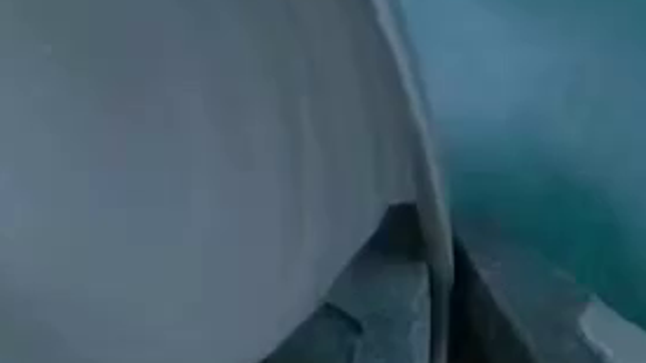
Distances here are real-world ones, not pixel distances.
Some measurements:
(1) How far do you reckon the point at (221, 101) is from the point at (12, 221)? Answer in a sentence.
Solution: The estimated distance from the point at (12, 221) to the point at (221, 101) is 0.052m.
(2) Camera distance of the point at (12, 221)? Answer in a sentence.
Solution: From the look of it, the point at (12, 221) is 0.146m from the camera.
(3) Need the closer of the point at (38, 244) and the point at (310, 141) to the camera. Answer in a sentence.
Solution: Checking the point at (38, 244) against the point at (310, 141), the one with less depth is the point at (310, 141).
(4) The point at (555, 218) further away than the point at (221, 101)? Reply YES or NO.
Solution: YES.
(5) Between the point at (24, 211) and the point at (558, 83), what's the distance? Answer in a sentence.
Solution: In the real scene, the point at (24, 211) and the point at (558, 83) are separated by 0.159m, point to point.
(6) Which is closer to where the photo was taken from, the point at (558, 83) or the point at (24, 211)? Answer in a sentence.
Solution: Out of the point at (558, 83) and the point at (24, 211), closest to the camera is the point at (24, 211).
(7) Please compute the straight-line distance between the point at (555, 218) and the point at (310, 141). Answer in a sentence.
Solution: The distance separating the point at (555, 218) and the point at (310, 141) is roughly 0.130m.
